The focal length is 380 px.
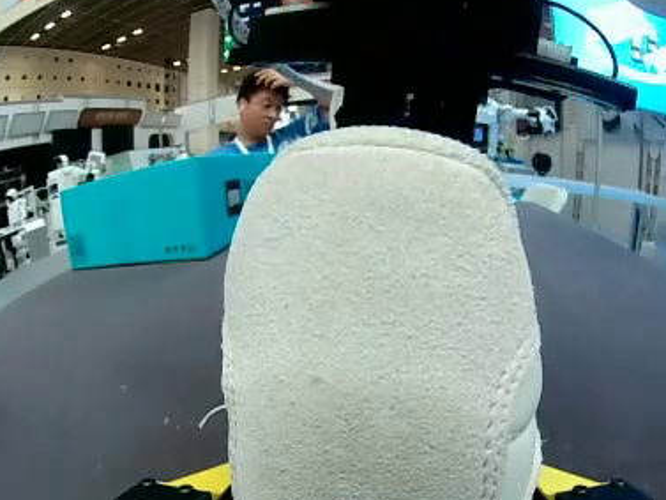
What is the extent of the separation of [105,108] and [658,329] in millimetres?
7375

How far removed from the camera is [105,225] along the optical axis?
0.51 meters

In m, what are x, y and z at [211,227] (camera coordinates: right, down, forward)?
(-0.170, -0.036, 0.503)

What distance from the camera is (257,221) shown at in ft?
0.21

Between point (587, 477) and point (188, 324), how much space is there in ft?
0.97

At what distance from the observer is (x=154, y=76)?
6372 mm

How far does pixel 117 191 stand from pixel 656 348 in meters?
0.65

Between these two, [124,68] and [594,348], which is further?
[124,68]

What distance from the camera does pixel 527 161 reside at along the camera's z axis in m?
4.54

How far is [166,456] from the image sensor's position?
0.14m

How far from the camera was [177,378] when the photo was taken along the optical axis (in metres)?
0.21

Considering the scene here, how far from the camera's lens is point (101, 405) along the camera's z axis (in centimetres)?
18.4

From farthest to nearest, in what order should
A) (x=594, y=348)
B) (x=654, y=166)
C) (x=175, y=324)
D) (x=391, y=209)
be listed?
(x=654, y=166)
(x=175, y=324)
(x=594, y=348)
(x=391, y=209)

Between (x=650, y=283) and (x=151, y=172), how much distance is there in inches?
25.89

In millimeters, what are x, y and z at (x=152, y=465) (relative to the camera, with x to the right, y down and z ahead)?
(-88, 93, 138)

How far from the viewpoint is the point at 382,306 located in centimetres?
5.4

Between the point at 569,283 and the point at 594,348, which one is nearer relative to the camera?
the point at 594,348

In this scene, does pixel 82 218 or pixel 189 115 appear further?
pixel 189 115

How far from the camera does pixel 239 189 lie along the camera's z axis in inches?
23.23

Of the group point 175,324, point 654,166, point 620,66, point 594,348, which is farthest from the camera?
point 654,166

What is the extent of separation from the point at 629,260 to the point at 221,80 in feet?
22.58

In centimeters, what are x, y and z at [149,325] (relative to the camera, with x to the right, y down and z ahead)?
(-16.1, 5.8, 29.3)

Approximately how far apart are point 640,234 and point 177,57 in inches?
306.69
